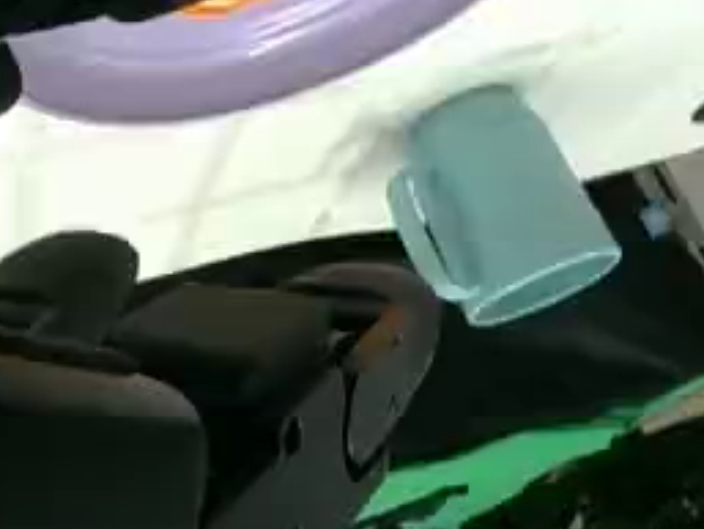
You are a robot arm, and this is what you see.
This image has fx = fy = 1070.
I'm trying to tell which is farther from the camera, the spot at pixel 571,80 or the spot at pixel 480,26.
(a) the spot at pixel 571,80 (b) the spot at pixel 480,26
=> a
Estimate the camera's range to the spot at pixel 173,261.
(a) 272.7 cm (b) 57.2 cm (c) 595.3 cm (d) 124.9 cm
=> b
distance from camera to the spot at pixel 519,138?
(a) 109.6 cm (b) 51.2 cm
=> b
Judging from the image, how far is the spot at pixel 617,86 from the spot at pixel 571,80?
(a) 8.6 cm (b) 37.4 cm (c) 4.1 cm (d) 18.0 cm
=> c
Where along the depth axis is the spot at pixel 617,86, counting from the camera?
(a) 58.4 cm (b) 107.3 cm (c) 17.3 cm (d) 31.7 cm
=> a
